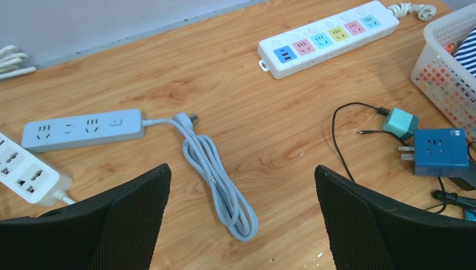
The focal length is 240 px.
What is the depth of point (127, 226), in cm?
9.5
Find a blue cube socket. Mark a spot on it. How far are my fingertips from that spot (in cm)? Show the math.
Where the fingertips would meet: at (241, 167), depth ~ 14.9 cm
Blue cube socket: at (440, 143), depth ~ 34.7 cm
Forward = object depth - fingertip depth = 34.7 - 14.9 = 19.8 cm
Right of the fingertips ~ 28.8 cm
Down from the fingertips ~ -0.9 cm
Distance = sqrt(forward**2 + right**2 + down**2) = sqrt(19.8**2 + 28.8**2 + (-0.9)**2) = 35.0 cm
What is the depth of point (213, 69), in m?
0.464
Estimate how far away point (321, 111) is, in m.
0.438
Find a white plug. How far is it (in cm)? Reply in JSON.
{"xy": [30, 177], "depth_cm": 33.4}
